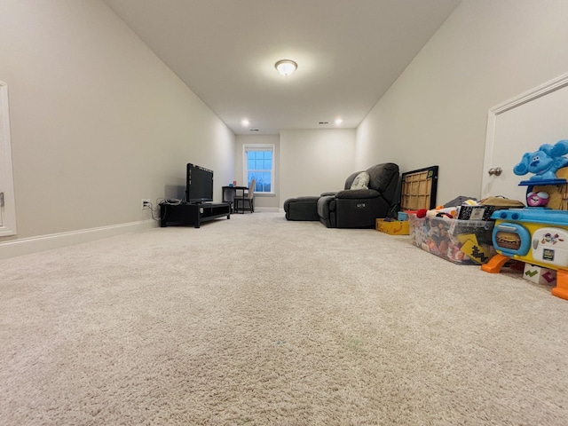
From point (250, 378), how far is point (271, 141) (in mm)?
6625

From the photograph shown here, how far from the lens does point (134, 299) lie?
32.6 inches

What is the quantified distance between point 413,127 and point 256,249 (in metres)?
2.63

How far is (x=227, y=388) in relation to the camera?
445 mm

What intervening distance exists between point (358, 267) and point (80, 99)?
2578 mm

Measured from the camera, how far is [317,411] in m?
0.40

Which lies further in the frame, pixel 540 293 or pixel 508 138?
pixel 508 138

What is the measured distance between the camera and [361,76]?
3.35 metres

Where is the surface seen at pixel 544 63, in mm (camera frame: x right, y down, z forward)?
(1542, -885, 1290)

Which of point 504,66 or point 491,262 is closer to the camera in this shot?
point 491,262

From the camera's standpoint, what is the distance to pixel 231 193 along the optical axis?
5.87 metres

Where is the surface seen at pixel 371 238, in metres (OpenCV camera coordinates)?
(0.91, 0.26, 2.26)

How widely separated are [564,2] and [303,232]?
2332mm

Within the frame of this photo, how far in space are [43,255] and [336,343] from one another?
1979 millimetres

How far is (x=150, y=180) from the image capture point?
2.75 m

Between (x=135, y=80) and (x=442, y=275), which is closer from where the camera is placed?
(x=442, y=275)

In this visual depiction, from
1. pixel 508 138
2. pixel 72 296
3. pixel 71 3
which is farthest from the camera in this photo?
pixel 71 3

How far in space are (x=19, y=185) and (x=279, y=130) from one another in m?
5.40

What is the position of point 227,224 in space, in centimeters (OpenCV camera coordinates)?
(-86, 18, 333)

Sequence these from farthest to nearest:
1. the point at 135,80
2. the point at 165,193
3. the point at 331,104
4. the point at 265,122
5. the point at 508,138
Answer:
the point at 265,122 → the point at 331,104 → the point at 165,193 → the point at 135,80 → the point at 508,138

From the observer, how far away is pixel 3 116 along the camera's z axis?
1376mm

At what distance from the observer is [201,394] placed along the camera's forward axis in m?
0.43

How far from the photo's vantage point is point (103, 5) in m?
2.05
